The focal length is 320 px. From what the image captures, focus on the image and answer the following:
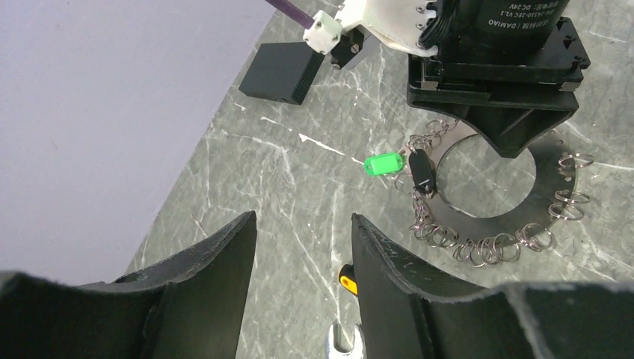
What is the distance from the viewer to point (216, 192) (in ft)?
1.884

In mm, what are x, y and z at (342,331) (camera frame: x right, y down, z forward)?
(27, 158, 339)

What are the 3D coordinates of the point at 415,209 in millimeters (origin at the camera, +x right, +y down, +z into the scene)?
(103, 29, 336)

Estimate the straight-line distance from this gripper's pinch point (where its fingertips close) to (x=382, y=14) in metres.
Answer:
0.123

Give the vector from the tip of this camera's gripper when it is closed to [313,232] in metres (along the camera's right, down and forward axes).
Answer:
(0.003, 0.046, 0.259)

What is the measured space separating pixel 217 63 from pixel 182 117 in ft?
0.424

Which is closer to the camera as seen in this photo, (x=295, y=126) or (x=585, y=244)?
(x=585, y=244)

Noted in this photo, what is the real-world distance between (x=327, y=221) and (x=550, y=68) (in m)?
0.276

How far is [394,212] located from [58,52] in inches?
21.74

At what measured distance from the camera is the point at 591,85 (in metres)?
0.276

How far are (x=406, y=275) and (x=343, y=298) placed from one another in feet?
0.961

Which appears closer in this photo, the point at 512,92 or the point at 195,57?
the point at 512,92

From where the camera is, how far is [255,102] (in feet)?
1.958

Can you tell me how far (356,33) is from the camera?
0.202m

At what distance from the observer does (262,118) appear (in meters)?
0.563

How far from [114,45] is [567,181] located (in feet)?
2.116

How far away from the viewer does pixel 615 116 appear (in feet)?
0.846

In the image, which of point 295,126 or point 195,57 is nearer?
point 295,126

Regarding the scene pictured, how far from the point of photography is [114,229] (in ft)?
2.117

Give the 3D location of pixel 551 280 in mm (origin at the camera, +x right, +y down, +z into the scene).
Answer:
(183, 77, 248)

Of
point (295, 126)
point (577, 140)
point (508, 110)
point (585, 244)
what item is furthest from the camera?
point (295, 126)

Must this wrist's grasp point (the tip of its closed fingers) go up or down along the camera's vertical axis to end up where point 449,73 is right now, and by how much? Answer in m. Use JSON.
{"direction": "up", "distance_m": 0.079}

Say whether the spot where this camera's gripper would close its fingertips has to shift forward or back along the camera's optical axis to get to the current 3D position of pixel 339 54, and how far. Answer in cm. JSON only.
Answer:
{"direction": "forward", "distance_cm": 6.6}

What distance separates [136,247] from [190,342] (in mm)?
720

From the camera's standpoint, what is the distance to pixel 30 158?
1.702 ft

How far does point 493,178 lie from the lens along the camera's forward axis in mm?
299

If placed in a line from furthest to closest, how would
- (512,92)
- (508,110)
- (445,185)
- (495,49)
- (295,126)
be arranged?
(295,126) > (445,185) > (508,110) > (512,92) > (495,49)
